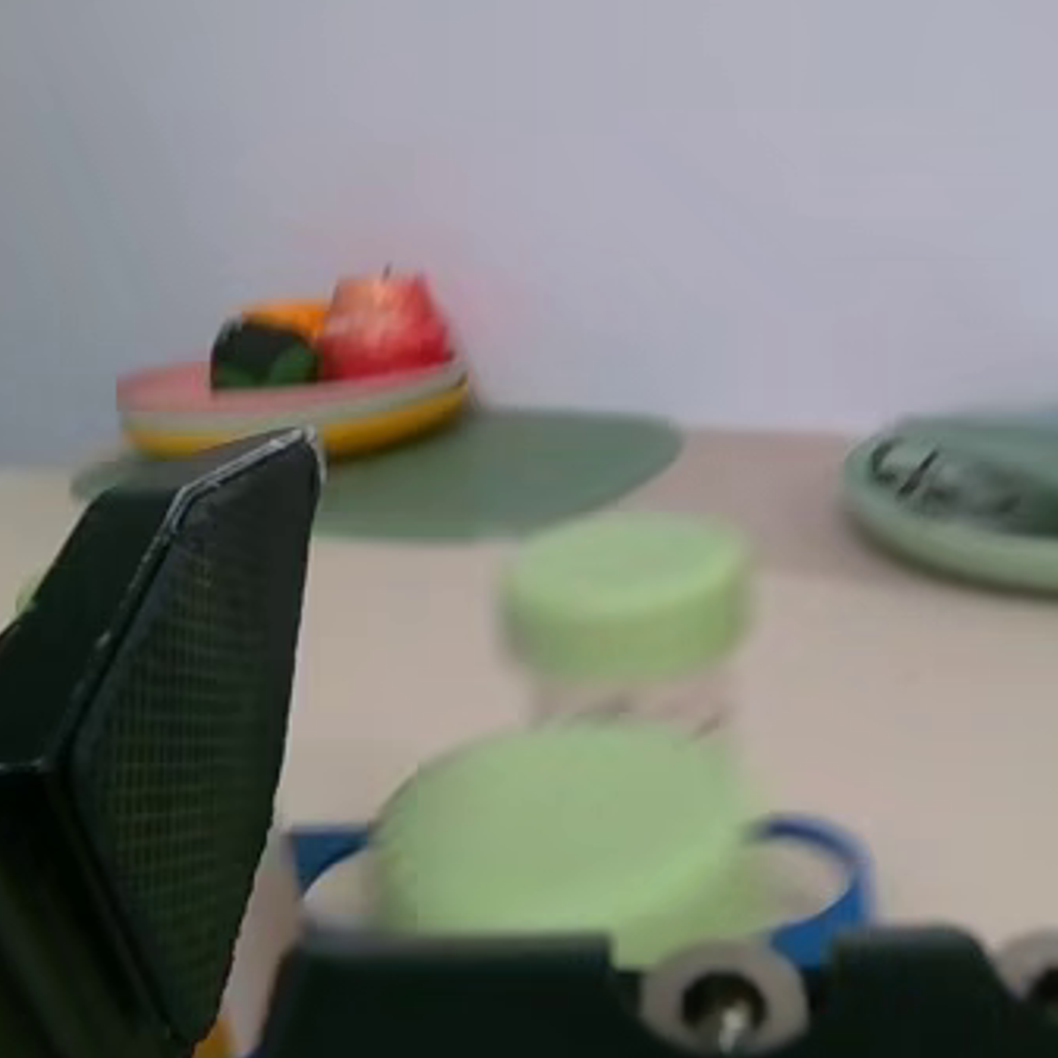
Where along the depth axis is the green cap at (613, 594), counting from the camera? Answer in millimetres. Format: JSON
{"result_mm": 160}
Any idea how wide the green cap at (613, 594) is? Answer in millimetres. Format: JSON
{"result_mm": 33}
